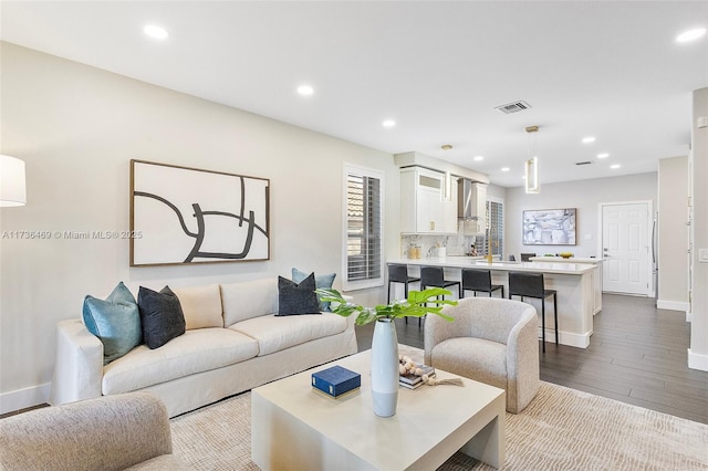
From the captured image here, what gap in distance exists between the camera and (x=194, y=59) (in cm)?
285

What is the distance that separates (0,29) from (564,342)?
5.88m

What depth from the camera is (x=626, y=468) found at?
198 cm

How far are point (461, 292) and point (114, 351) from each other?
4149 millimetres

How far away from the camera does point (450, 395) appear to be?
1.97m

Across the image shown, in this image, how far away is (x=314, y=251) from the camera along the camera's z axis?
4.71 metres

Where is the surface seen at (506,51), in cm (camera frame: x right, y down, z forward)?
(116, -141, 272)

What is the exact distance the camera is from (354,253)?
5.33 m

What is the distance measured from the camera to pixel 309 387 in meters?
2.08

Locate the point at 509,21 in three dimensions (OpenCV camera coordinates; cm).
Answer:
(102, -141, 234)

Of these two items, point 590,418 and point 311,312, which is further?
point 311,312

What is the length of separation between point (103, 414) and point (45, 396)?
6.62 feet

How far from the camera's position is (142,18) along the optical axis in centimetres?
232

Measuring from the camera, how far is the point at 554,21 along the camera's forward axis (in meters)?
2.34

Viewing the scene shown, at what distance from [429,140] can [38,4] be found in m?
4.32

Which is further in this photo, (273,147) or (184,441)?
(273,147)

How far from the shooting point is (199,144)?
3623mm

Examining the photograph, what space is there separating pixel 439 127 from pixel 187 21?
3.16m

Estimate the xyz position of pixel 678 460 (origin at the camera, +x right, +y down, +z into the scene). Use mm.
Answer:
(1862, 1291, 2039)

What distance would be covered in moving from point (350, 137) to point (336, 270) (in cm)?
188

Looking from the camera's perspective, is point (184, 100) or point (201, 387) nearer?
point (201, 387)

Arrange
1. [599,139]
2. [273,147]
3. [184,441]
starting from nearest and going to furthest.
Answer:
[184,441], [273,147], [599,139]

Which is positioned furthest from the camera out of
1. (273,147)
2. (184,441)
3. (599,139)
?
(599,139)
